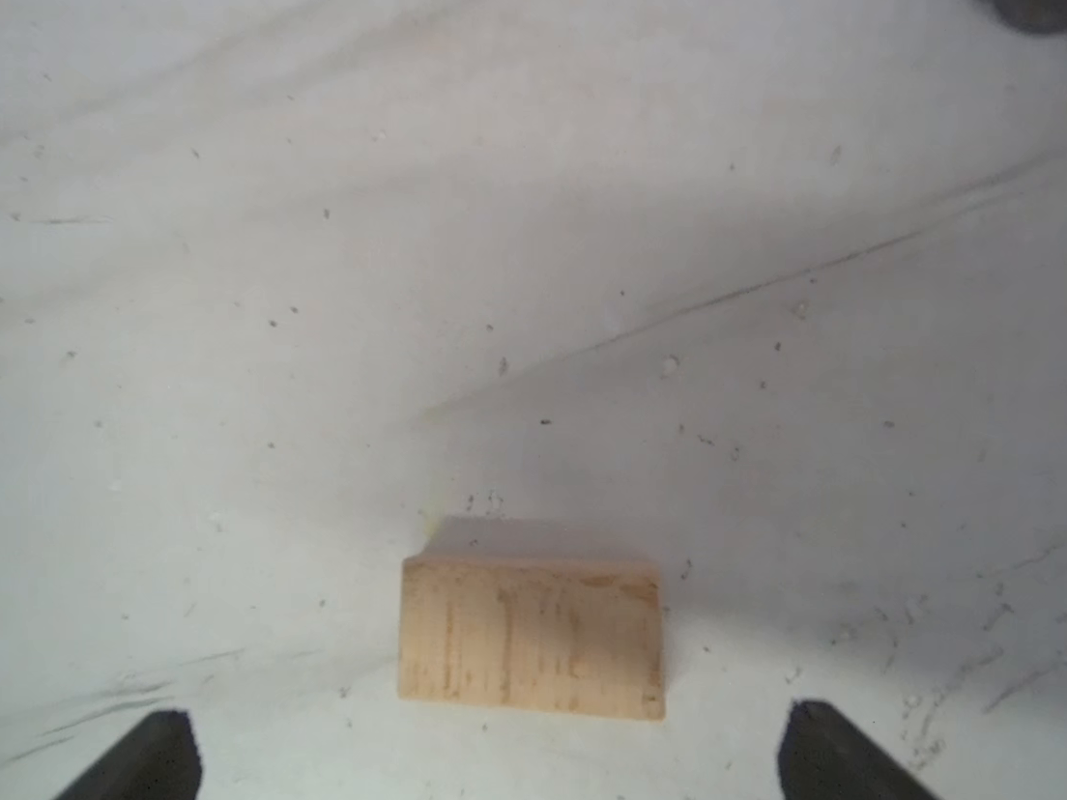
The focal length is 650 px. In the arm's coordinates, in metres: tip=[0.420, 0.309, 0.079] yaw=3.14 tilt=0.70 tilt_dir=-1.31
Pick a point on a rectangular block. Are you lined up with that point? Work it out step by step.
Rectangular block: pixel (532, 642)
Going straight down, the gripper lands at: (535, 671)
Error right in the picture ≈ -0.001 m
Error up in the picture ≈ 0.005 m
Picture right, in the arm's axes = (cos(yaw), sin(yaw)) = (cos(3.14), sin(3.14)) = (-1.000, 0.002)
Picture up, in the arm's axes = (-sin(yaw), cos(yaw)) = (-0.002, -1.000)
Move = error right × picture right + error up × picture up = -0.001 × (-1.000, 0.002) + 0.005 × (-0.002, -1.000) = (0.001, -0.005) m
Goal = tip + move = (0.420, 0.309) + (0.001, -0.005) = (0.421, 0.304) m
Distance to move = √(0.001² + (-0.005)²) = 0.005 m
Lined up (within 0.02 m)? 0.005 < 0.02, so yes
